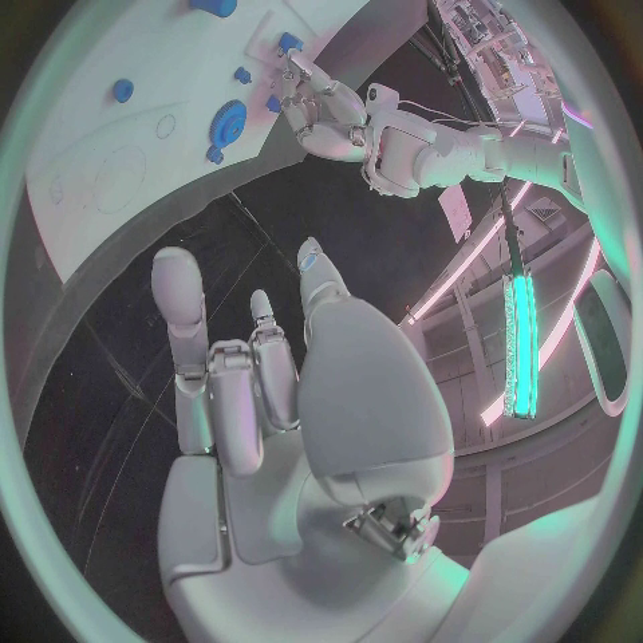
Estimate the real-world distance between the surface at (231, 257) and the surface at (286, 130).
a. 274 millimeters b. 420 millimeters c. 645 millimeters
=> c
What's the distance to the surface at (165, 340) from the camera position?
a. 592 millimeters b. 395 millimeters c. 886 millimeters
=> a
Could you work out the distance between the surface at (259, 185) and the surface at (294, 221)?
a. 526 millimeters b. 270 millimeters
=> b
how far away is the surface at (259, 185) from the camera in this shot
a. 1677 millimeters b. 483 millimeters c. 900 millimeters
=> c
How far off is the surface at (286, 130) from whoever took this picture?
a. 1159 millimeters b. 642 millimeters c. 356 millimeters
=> c
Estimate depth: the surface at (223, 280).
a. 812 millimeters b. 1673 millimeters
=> a
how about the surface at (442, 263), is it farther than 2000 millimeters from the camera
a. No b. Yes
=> a
